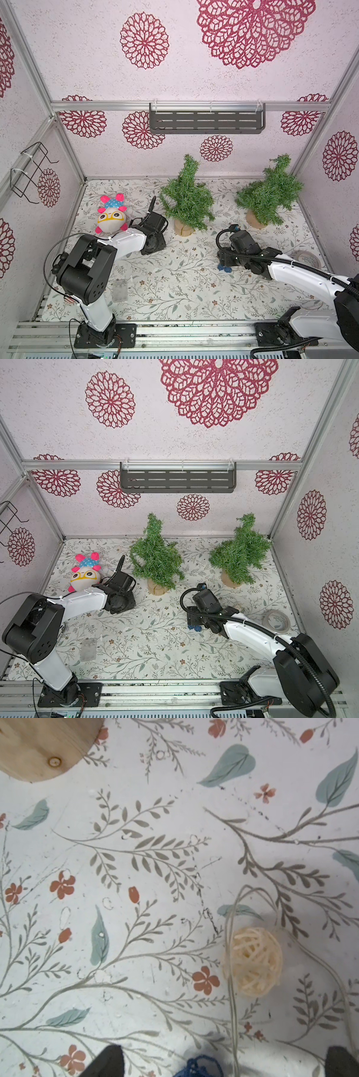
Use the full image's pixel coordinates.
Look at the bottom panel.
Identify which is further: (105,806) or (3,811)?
(3,811)

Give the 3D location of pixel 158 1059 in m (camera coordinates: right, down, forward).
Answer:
(-0.010, 0.083, 0.158)

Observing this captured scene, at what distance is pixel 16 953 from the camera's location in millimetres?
197

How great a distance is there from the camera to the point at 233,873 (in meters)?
0.156

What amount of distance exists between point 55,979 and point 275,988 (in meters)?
0.131

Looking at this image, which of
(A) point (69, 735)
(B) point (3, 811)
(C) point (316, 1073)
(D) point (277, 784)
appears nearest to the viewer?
(C) point (316, 1073)

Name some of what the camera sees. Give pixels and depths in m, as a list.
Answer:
- wicker ball [253, 962]: 0.140 m

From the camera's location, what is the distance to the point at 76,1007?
0.584 feet

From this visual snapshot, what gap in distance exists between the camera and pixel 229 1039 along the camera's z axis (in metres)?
0.146

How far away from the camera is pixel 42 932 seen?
19.3cm

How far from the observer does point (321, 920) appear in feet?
0.451

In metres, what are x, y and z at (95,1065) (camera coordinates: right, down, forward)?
(-0.023, 0.046, 0.087)

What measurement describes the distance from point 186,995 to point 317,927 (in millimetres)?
79

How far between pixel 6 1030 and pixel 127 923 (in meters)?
0.099

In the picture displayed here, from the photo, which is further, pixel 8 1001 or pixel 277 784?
pixel 8 1001

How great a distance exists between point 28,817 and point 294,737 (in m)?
0.177

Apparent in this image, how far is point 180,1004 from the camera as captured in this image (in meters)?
0.157

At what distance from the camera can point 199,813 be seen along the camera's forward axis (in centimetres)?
16.8
